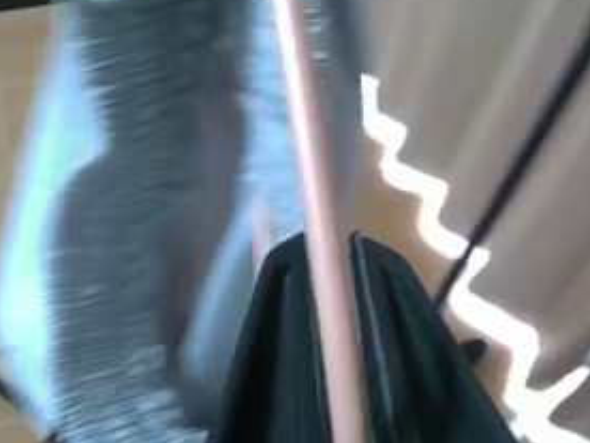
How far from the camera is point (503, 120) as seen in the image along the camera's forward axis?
1.113 meters

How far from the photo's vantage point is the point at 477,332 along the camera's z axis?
1.225 m

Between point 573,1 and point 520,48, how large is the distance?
11.2cm

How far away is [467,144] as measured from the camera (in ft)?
4.016

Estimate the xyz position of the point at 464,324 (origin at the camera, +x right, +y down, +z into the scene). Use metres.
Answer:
(0.306, 0.187, 1.244)

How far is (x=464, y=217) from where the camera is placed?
1315mm

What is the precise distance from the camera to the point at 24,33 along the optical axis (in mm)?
1664

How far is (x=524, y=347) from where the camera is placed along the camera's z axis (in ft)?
3.973

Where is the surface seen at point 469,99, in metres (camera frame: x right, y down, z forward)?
(0.286, -0.198, 1.166)

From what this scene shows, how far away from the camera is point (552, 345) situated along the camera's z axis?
1169mm

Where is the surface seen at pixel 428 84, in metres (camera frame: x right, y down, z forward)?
(0.235, -0.239, 1.251)

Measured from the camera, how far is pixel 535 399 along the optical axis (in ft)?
3.812

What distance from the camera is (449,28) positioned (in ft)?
3.753
